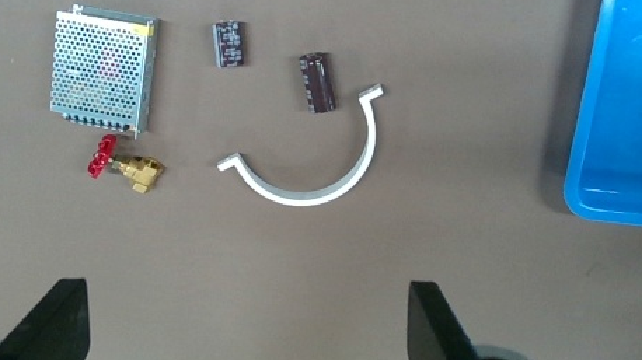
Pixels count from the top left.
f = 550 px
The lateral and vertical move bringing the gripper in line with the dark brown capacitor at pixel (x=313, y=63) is 1.7 inches right and 2.8 inches up.
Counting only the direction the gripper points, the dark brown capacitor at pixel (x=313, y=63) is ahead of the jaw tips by 16.4 inches.
